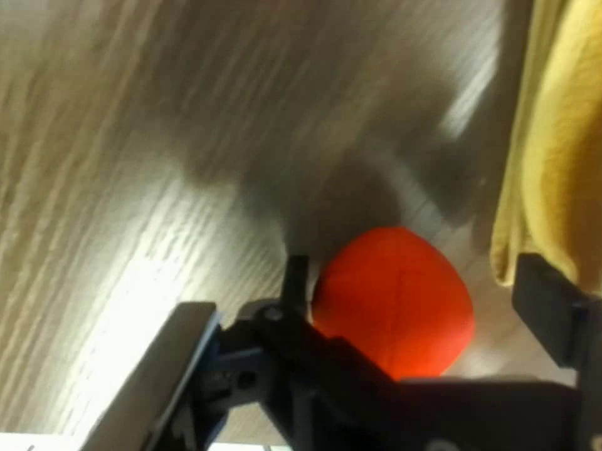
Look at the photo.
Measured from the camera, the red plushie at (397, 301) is 13.5 centimetres away.
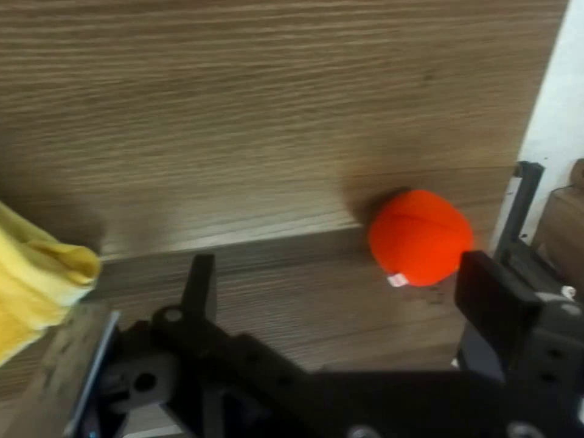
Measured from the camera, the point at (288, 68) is 20.9 centimetres away.
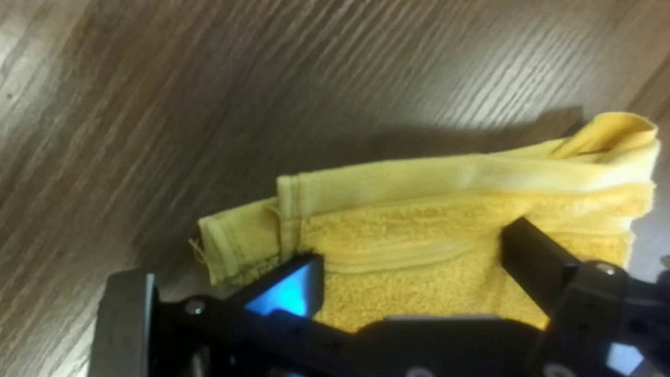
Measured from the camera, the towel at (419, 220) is 13.3 centimetres away.
